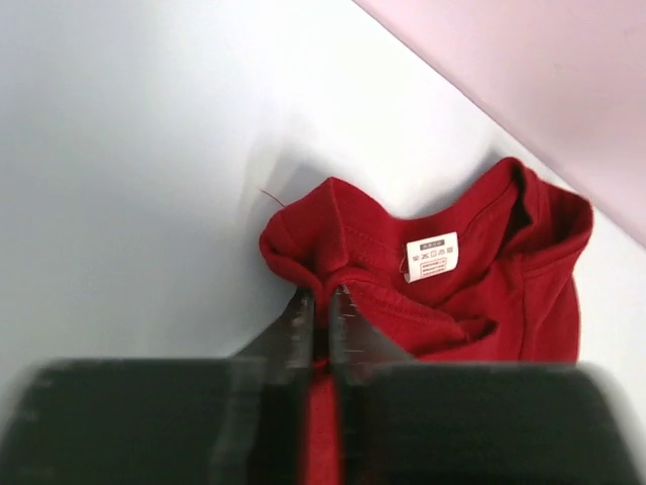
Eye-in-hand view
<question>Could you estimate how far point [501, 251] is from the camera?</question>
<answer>approximately 22.3 cm</answer>
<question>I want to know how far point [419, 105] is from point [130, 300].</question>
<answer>approximately 14.9 cm</answer>
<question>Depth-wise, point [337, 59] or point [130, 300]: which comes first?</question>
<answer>point [130, 300]</answer>
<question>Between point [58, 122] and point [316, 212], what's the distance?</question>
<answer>approximately 8.2 cm</answer>
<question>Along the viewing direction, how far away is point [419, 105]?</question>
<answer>approximately 18.7 cm</answer>
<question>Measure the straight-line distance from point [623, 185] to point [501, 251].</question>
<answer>approximately 13.9 cm</answer>
